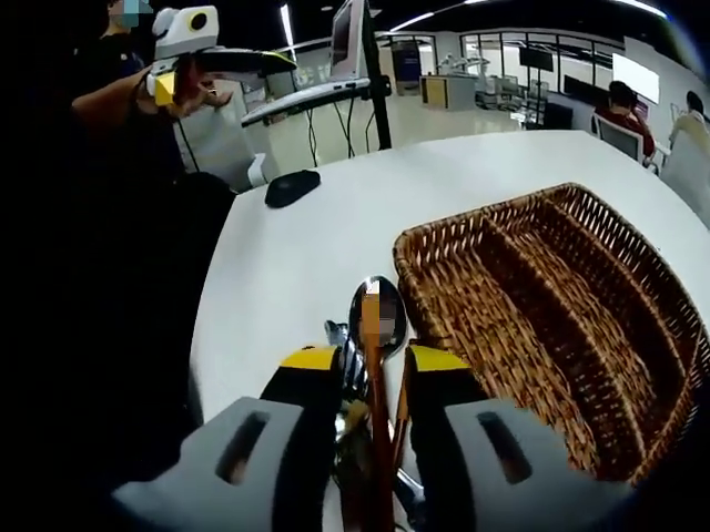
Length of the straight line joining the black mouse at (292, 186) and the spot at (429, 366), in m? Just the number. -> 0.338
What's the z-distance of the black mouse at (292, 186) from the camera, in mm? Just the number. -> 355
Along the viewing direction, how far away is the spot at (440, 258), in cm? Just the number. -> 20.5
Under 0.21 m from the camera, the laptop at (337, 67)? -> nope
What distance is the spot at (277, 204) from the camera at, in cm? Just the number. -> 35.1
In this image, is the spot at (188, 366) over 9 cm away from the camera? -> yep
